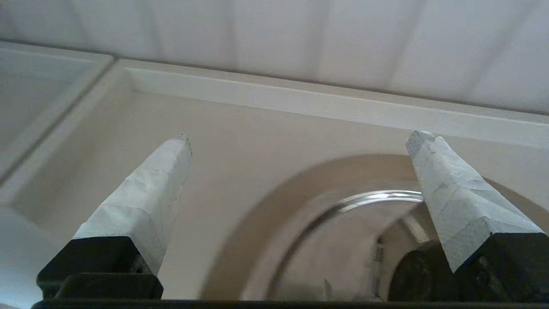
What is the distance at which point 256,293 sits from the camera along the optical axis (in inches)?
6.37
